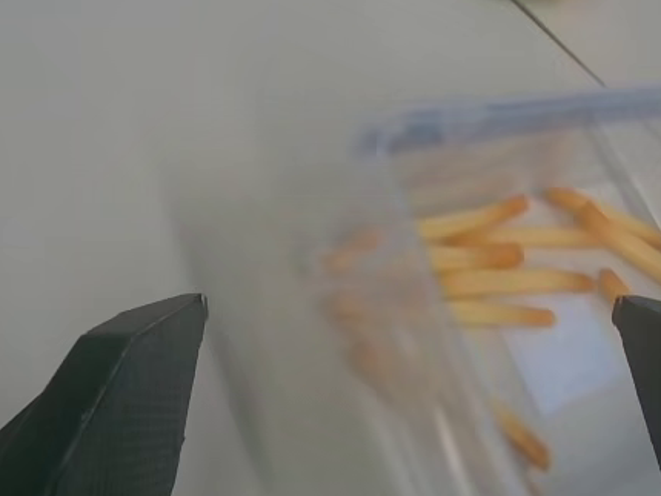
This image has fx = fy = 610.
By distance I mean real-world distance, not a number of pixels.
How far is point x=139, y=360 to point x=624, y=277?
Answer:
Approximately 212 millimeters.
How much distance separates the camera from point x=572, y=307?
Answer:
Point x=572, y=307 sits about 221 millimeters away.
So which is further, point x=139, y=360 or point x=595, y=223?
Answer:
Point x=595, y=223 is deeper.
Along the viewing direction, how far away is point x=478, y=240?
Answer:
Maybe 212 millimeters.
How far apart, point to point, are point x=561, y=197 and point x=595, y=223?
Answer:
Roughly 17 millimeters.
